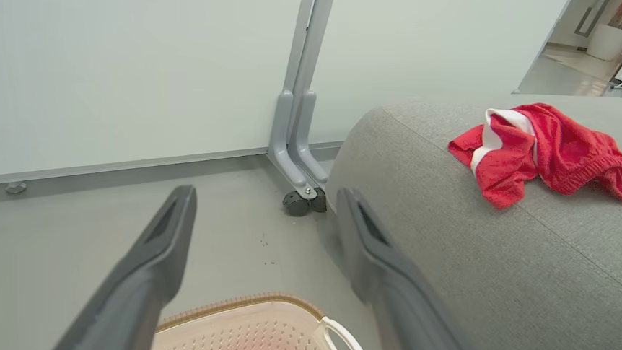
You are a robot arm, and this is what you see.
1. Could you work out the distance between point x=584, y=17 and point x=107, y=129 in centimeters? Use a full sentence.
Point x=107, y=129 lies at a distance from point x=584, y=17 of about 518.9 cm.
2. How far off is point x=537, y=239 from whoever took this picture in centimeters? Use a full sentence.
Along the camera's viewing axis, point x=537, y=239 is 43.7 cm out.
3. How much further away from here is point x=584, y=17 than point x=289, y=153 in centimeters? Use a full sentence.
Depth-wise, point x=584, y=17 exceeds point x=289, y=153 by 329.8 cm.
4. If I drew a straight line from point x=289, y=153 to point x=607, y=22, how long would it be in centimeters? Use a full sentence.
In the real scene, point x=289, y=153 and point x=607, y=22 are separated by 513.8 cm, point to point.
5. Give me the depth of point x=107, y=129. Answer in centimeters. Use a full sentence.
From the look of it, point x=107, y=129 is 65.8 cm from the camera.
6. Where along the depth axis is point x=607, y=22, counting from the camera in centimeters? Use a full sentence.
Point x=607, y=22 lies at roughly 439.6 cm from the camera.
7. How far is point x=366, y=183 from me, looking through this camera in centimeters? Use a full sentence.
Point x=366, y=183 sits 62.3 cm from the camera.
